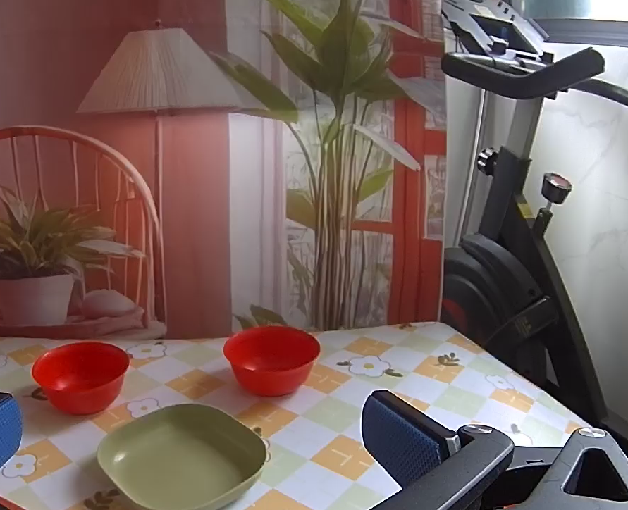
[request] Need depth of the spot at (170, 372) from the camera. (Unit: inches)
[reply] 26.0 in.
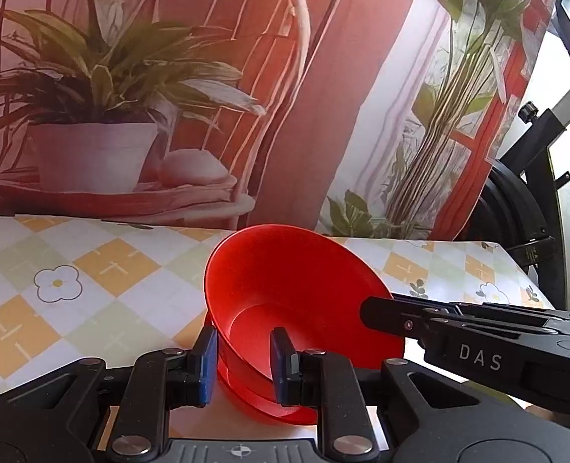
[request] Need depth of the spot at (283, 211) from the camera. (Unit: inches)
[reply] 21.8 in.
